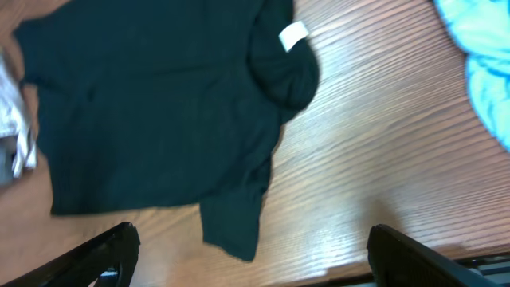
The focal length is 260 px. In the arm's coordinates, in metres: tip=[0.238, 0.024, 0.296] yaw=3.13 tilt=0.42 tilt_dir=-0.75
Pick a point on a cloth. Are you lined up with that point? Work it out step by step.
Cloth: at (475, 18)
Spot straight below the gripper: (318, 136)
Gap right in the image: about 0.166 m
Gap up in the image: about 0.143 m
Image right, in the arm's axes = (cos(yaw), sin(yaw)) = (cos(3.13), sin(3.13)) = (-1.000, 0.012)
Image up, in the arm's axes = (-sin(yaw), cos(yaw)) = (-0.012, -1.000)
Move = gap right * image right + gap up * image up = 0.166 * (-1.000, 0.012) + 0.143 * (-0.012, -1.000) = (-0.168, -0.141) m
Goal = tip + move = (0.238, 0.024) + (-0.168, -0.141) = (0.070, -0.117) m
Length of the move = sqrt((-0.168)^2 + (-0.141)^2) = 0.219 m
Lined up (within 0.02 m)? 0.219 >= 0.02, so no
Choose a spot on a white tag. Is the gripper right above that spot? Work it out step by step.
White tag: at (295, 32)
Spot straight below the gripper: (318, 136)
Gap right in the image: about -0.039 m
Gap up in the image: about 0.150 m
Image right, in the arm's axes = (cos(yaw), sin(yaw)) = (cos(3.13), sin(3.13)) = (-1.000, 0.012)
Image up, in the arm's axes = (-sin(yaw), cos(yaw)) = (-0.012, -1.000)
Move = gap right * image right + gap up * image up = -0.039 * (-1.000, 0.012) + 0.150 * (-0.012, -1.000) = (0.037, -0.150) m
Goal = tip + move = (0.238, 0.024) + (0.037, -0.150) = (0.275, -0.126) m
Length of the move = sqrt(0.037^2 + (-0.150)^2) = 0.154 m
Lined up (within 0.02 m)? 0.154 >= 0.02, so no
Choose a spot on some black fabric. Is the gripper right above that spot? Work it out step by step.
Black fabric: at (169, 79)
Spot straight below the gripper: (318, 136)
Gap right in the image: about -0.260 m
Gap up in the image: about 0.089 m
Image right, in the arm's axes = (cos(yaw), sin(yaw)) = (cos(3.13), sin(3.13)) = (-1.000, 0.012)
Image up, in the arm's axes = (-sin(yaw), cos(yaw)) = (-0.012, -1.000)
Move = gap right * image right + gap up * image up = -0.260 * (-1.000, 0.012) + 0.089 * (-0.012, -1.000) = (0.259, -0.092) m
Goal = tip + move = (0.238, 0.024) + (0.259, -0.092) = (0.497, -0.068) m
Length of the move = sqrt(0.259^2 + (-0.092)^2) = 0.275 m
Lined up (within 0.02 m)? 0.275 >= 0.02, so no
